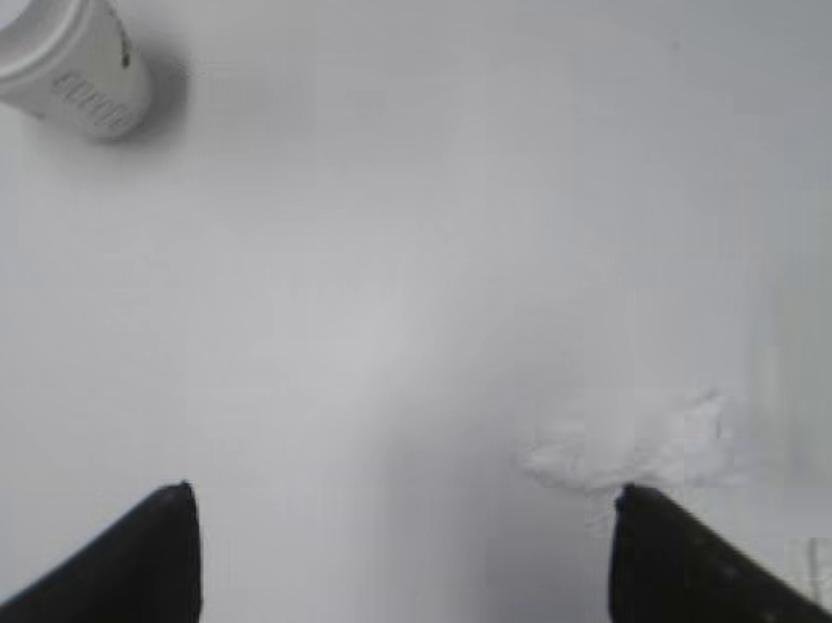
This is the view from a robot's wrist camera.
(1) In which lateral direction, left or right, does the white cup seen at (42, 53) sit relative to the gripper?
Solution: left
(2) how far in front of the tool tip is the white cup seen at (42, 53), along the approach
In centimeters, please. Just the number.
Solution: 21.1
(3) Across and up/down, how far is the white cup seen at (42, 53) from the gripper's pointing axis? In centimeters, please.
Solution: 13.6 left, 7.3 up
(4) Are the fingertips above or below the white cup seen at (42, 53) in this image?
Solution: below
